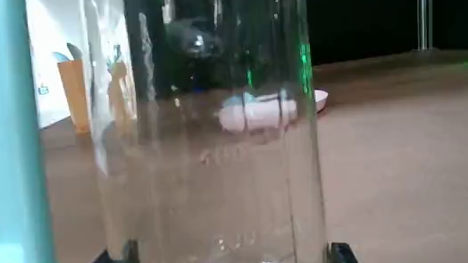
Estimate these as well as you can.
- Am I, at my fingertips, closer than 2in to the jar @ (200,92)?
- No.
